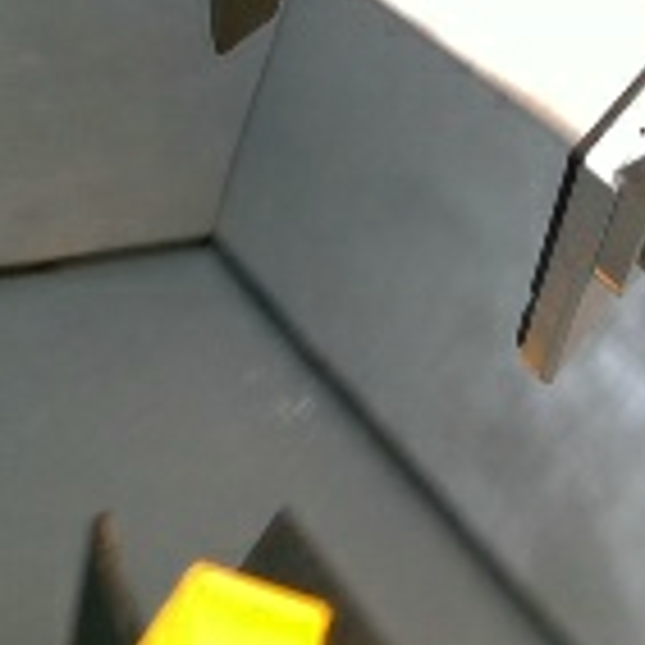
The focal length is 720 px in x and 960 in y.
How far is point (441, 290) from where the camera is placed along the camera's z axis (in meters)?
0.459

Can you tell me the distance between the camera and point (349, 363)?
17.96 inches

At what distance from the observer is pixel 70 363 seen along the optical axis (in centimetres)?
39.2

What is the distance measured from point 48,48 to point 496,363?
1.022 feet

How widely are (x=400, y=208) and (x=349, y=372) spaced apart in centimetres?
9.7

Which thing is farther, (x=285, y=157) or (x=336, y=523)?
(x=285, y=157)

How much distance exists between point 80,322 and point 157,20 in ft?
0.595

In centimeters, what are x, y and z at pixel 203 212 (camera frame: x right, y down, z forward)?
(-8.5, -5.9, 51.6)

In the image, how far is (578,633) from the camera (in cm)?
37.0

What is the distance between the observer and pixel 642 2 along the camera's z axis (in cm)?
50.5

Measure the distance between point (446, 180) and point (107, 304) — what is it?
231mm

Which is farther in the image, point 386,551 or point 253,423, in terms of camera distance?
point 253,423

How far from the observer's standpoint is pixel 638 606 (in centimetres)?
36.8

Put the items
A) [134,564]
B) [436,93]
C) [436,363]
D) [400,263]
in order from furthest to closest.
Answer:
[436,93], [400,263], [436,363], [134,564]

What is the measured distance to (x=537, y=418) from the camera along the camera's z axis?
41.4 centimetres

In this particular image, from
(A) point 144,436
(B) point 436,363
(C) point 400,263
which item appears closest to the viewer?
(A) point 144,436

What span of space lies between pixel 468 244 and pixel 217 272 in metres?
0.175

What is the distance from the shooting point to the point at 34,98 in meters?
0.433

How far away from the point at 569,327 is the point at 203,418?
0.984 feet

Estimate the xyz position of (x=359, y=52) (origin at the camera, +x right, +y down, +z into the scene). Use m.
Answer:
(0.028, -0.157, 0.550)

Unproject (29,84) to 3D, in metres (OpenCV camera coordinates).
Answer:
(-0.177, -0.108, 0.432)

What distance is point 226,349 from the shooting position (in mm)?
451

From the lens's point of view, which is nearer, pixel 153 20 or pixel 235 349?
pixel 235 349
